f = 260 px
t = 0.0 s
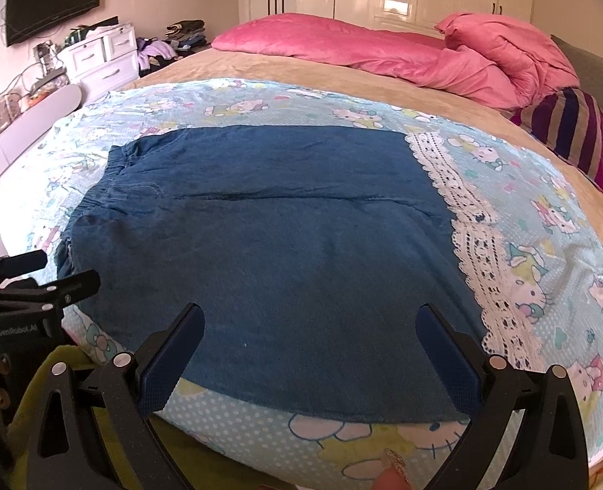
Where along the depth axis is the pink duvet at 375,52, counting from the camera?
approximately 66.1 centimeters
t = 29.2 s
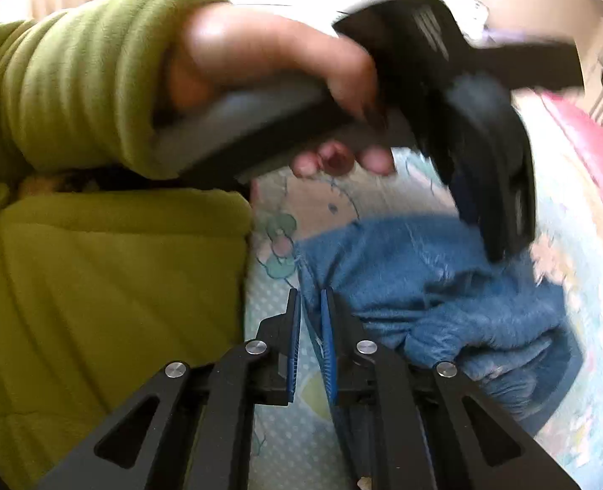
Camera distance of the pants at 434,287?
approximately 11.8 centimeters
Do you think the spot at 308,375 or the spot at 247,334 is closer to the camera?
the spot at 308,375
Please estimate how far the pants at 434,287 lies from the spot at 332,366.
approximately 7.4 centimeters
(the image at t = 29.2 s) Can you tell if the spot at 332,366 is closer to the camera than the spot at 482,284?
yes
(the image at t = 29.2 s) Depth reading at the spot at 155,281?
approximately 13.1 centimeters
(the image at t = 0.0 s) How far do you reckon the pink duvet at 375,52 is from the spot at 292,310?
approximately 87.5 centimeters
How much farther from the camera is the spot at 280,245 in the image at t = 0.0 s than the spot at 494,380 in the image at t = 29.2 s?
10.0 centimeters
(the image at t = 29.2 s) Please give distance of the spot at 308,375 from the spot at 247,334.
approximately 5.1 centimeters
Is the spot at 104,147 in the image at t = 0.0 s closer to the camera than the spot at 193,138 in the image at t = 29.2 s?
no
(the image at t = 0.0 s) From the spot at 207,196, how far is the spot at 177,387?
approximately 18.8 centimeters
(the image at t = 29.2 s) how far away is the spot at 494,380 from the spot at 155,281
approximately 21.7 centimeters
